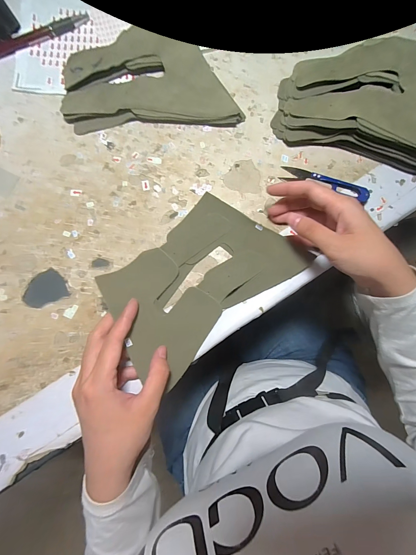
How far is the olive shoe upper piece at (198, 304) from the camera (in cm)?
28.6
